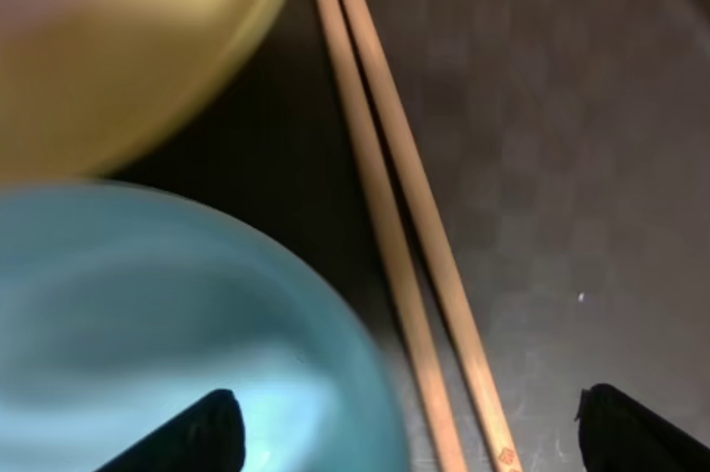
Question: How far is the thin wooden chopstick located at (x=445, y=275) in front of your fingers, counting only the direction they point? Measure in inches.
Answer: I'd say 2.2in.

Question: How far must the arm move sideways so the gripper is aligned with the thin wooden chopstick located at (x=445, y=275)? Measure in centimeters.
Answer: Probably 1.2cm right.

